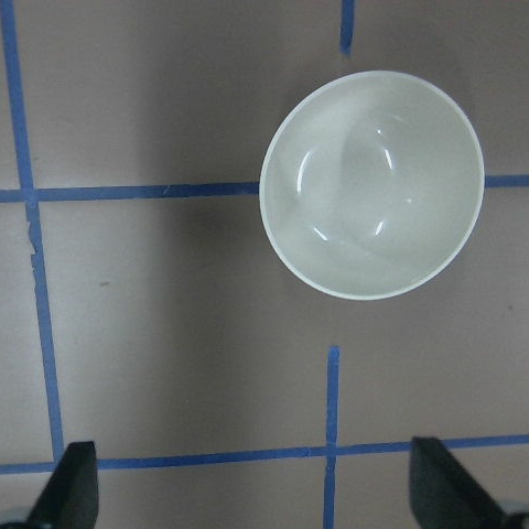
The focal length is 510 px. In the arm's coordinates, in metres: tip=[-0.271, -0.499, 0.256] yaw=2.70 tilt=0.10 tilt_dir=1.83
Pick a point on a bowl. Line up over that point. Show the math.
Bowl: at (373, 182)
Spot straight below the gripper: (207, 278)
Gap right in the image ≈ 0.130 m
Gap up in the image ≈ 0.075 m
Image right, in the arm's axes = (cos(yaw), sin(yaw)) = (cos(2.70), sin(2.70)) = (-0.904, 0.427)
Image up, in the arm's axes = (-sin(yaw), cos(yaw)) = (-0.427, -0.904)
Move = gap right × image right + gap up × image up = 0.130 × (-0.904, 0.427) + 0.075 × (-0.427, -0.904) = (-0.150, -0.012) m
New position = tip + move = (-0.271, -0.499) + (-0.150, -0.012) = (-0.421, -0.511) m
Length of the move = √((-0.150)² + (-0.012)²) = 0.150 m
Lined up before moving (within 0.02 m)? 0.150 ≥ 0.02, so no
